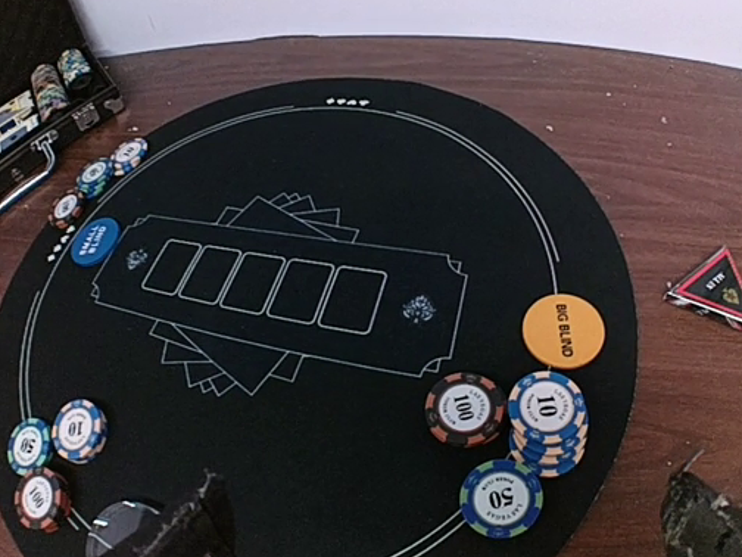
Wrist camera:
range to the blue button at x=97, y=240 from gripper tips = 37.6 cm
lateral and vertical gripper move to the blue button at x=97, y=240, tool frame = left by 27.8 cm and down by 4.6 cm
